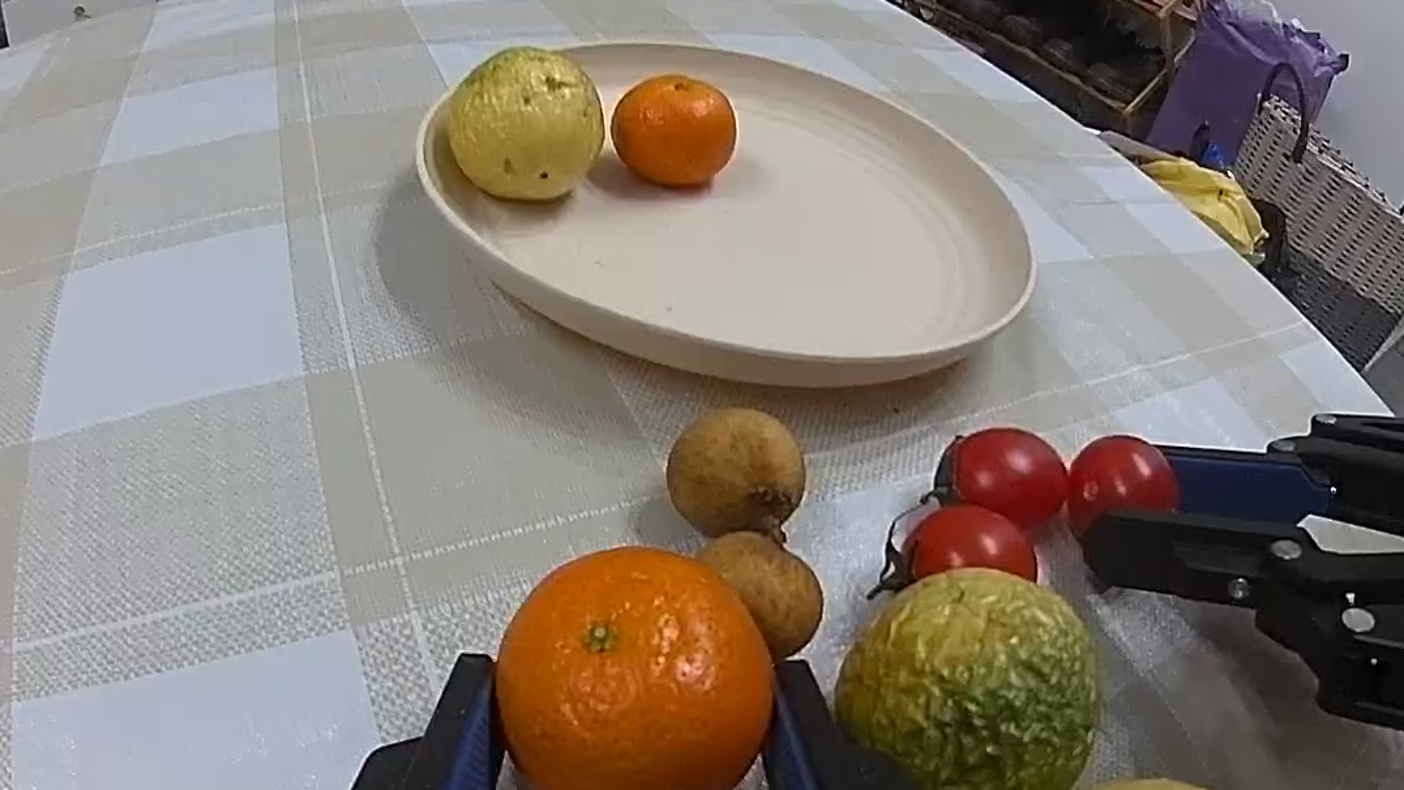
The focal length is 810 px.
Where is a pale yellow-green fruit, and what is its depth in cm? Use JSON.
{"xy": [525, 114], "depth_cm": 24.3}
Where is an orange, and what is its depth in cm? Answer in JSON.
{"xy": [634, 686], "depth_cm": 10.3}
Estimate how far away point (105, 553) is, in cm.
16.8
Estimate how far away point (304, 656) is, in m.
0.16
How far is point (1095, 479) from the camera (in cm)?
18.5
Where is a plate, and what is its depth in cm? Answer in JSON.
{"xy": [851, 250], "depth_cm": 28.6}
